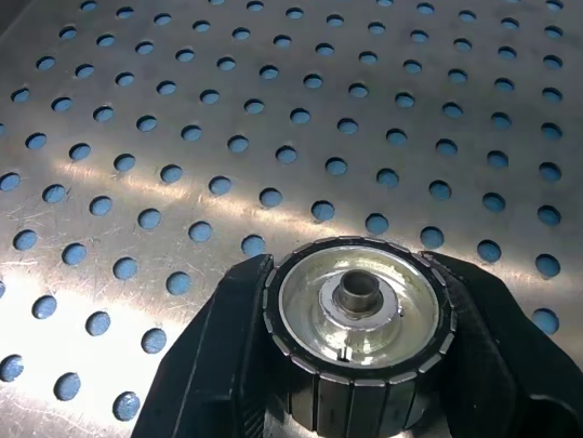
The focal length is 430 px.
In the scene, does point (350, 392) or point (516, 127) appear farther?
point (516, 127)

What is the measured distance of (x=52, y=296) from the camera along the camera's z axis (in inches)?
4.52

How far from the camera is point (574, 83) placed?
0.496 feet

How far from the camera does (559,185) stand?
130mm

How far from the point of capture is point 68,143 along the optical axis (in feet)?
0.460

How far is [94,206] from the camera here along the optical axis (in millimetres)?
130

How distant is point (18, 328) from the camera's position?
110mm

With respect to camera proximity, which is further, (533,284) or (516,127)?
(516,127)

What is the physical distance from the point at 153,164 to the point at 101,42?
6.5 cm

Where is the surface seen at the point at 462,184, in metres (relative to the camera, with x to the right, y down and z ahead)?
(0.053, -0.011, 0.131)

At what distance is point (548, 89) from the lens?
15.1cm

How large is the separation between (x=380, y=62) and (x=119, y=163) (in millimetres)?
98

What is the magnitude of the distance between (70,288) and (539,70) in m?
0.172

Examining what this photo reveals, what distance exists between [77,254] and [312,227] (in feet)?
0.222

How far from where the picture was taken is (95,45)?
16.3 cm

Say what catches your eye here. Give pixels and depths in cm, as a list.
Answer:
- roller (357, 332): 7.4 cm

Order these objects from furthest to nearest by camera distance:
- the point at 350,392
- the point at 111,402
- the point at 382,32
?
the point at 382,32 > the point at 111,402 > the point at 350,392

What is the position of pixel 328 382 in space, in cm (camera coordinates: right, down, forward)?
(0.6, 2.7, 6.9)
